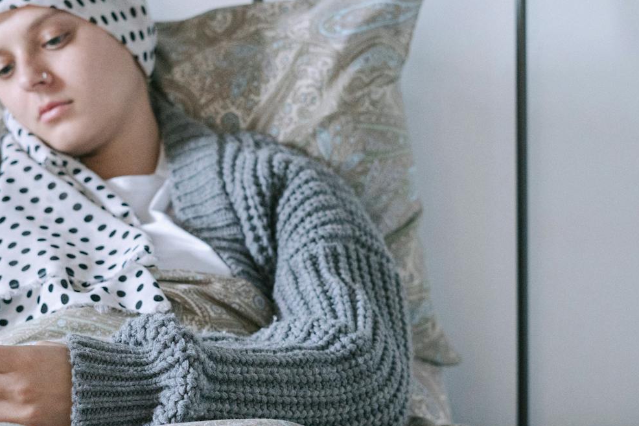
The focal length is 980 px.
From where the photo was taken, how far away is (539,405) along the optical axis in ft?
4.61

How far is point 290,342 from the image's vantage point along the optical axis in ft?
2.97

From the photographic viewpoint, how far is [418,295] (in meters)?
1.21

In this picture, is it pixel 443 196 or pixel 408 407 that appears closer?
pixel 408 407

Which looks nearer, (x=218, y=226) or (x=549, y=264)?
(x=218, y=226)

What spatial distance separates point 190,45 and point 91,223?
292mm

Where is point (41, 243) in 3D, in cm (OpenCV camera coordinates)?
(-30, 3, 103)

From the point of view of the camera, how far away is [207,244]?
1.10 metres

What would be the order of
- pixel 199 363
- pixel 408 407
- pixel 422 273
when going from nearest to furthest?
pixel 199 363 < pixel 408 407 < pixel 422 273

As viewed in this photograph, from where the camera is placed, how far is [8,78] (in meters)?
1.10

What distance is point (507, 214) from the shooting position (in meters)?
1.39

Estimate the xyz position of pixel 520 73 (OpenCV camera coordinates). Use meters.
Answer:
(0.26, -0.18, 1.33)

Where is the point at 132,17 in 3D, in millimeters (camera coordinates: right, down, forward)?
(-223, -234, 1159)

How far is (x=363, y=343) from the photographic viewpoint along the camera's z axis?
926 millimetres

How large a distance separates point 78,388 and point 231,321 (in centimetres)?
27

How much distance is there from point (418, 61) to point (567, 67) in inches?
8.0

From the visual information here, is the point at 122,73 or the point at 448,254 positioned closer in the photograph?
the point at 122,73

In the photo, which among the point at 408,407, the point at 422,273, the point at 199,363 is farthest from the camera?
the point at 422,273

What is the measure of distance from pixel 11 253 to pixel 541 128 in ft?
2.46

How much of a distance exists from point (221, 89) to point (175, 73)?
0.21ft

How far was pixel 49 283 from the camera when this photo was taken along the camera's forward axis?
979 mm

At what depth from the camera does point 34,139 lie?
1.12m

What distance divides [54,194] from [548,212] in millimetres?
687
